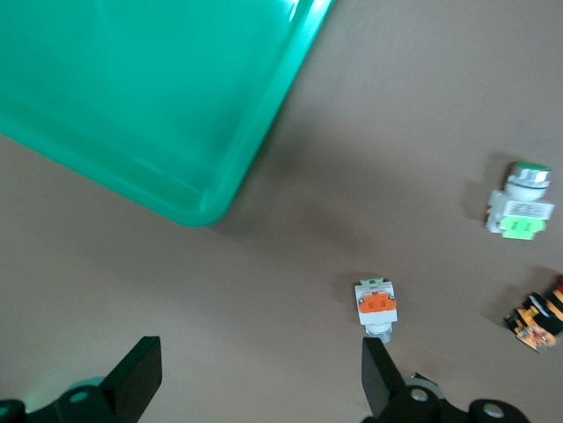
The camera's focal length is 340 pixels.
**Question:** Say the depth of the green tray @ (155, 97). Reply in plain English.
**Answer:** From where the picture was taken, the green tray is about 300 millimetres away.

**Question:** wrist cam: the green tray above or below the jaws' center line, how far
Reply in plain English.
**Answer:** The TCP, moving up or down in the tool frame to center on the green tray, needs to go 154 millimetres up.

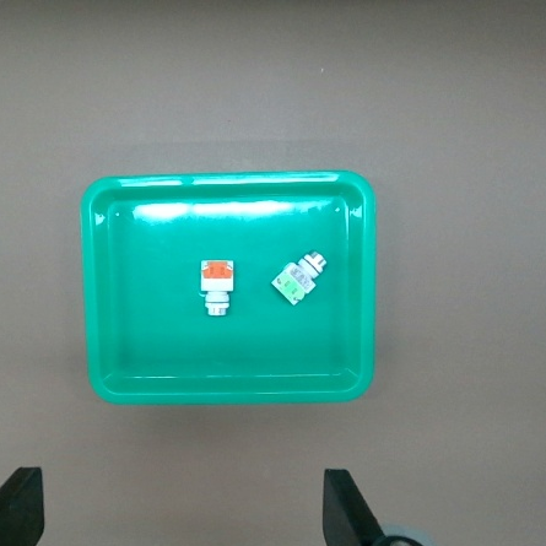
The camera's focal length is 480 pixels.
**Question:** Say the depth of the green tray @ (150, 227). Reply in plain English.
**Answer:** From where the picture was taken, the green tray is about 567 millimetres away.

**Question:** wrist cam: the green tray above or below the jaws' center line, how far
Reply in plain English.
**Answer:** The TCP, moving up or down in the tool frame to center on the green tray, needs to go 113 millimetres up.

